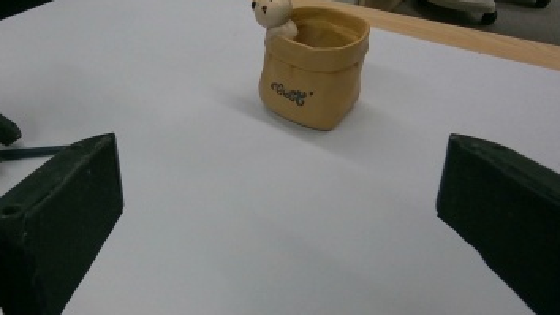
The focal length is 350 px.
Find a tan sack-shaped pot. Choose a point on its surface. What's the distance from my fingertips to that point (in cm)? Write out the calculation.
Where the fingertips would meet: at (274, 144), depth ≈ 11.2 cm
Tan sack-shaped pot: at (310, 79), depth ≈ 25.0 cm
Forward = object depth − fingertip depth = 25.0 − 11.2 = 13.8 cm
Right of the fingertips ≈ 3.7 cm
Down from the fingertips ≈ -3.9 cm
Distance = √(forward² + right² + down²) = √(13.8² + 3.7² + (-3.9)²) = 14.8 cm
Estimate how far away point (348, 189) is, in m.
0.235
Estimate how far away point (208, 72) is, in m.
0.364
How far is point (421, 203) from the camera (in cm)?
22.1
